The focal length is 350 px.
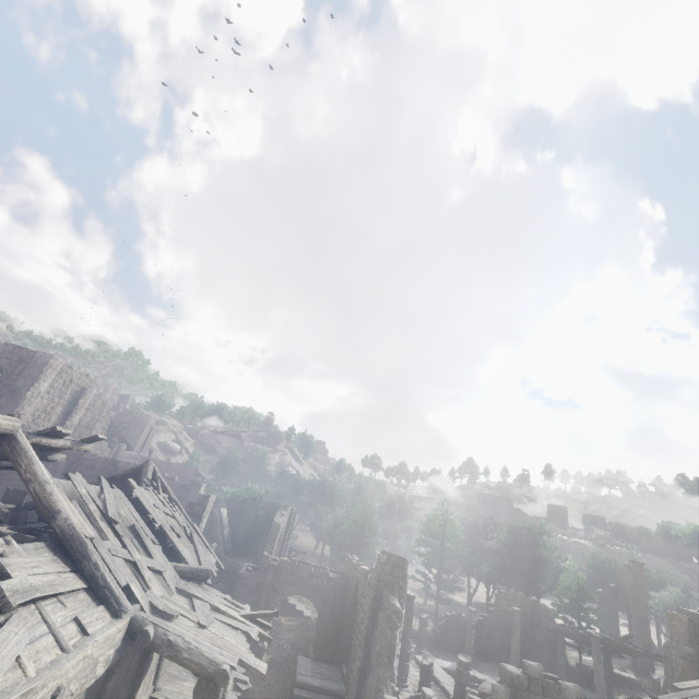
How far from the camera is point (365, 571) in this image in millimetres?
18203

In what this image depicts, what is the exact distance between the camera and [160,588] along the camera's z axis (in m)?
9.43

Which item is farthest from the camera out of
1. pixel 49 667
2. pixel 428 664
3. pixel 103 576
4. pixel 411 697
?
pixel 428 664

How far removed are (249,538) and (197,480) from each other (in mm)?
9969

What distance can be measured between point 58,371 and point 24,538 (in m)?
21.2

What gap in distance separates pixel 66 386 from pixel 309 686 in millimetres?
28152

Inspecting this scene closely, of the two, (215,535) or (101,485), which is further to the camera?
(215,535)

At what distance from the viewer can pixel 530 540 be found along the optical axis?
48188 mm

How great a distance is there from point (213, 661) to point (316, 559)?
5852 centimetres

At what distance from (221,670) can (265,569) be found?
16.3 m

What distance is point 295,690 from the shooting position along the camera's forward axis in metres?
15.5

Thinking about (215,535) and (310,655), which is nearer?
(310,655)

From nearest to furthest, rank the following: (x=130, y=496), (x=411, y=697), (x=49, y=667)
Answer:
1. (x=49, y=667)
2. (x=411, y=697)
3. (x=130, y=496)

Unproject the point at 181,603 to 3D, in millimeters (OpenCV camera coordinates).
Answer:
(-4598, 6965, 9586)

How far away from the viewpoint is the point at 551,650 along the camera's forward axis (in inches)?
1083

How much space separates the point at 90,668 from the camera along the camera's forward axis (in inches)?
246

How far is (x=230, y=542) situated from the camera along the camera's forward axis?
39.2 m

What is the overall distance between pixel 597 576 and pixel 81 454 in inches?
2634

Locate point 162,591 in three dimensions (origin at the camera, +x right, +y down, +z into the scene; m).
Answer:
(-5.04, 6.51, 9.40)

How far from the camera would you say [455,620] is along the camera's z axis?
27344mm

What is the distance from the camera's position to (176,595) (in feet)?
32.5

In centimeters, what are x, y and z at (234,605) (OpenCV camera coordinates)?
(-386, 858, 1170)

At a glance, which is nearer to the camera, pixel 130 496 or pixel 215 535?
pixel 130 496
